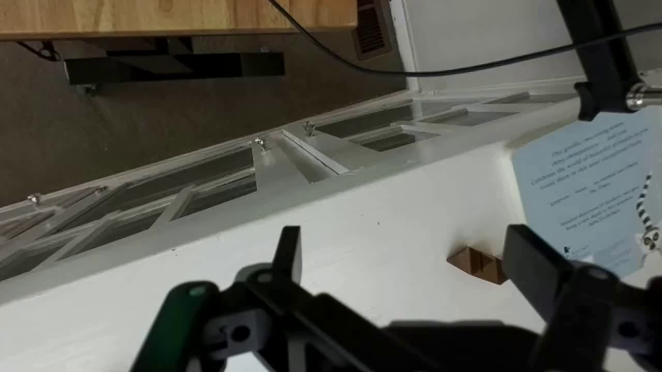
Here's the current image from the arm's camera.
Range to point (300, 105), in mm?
1349
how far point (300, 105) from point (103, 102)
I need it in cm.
63.9
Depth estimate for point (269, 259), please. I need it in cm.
31.6
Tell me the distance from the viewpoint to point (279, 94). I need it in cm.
132.8
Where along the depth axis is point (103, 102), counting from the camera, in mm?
1225
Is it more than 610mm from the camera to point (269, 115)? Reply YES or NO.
YES
